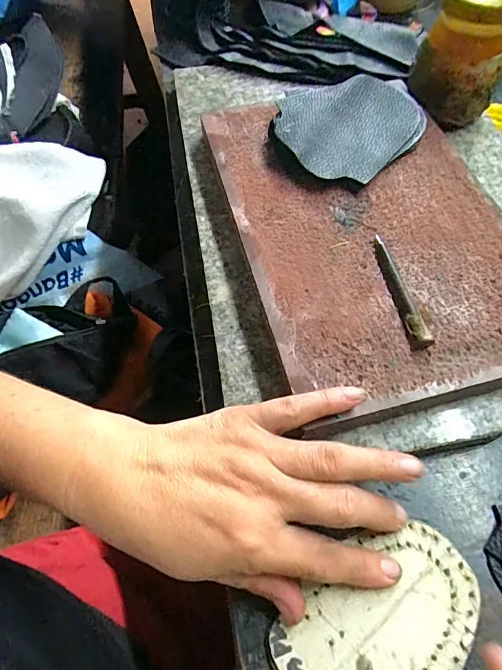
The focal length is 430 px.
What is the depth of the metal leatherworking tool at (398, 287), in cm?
26.0
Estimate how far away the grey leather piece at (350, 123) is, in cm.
32.6
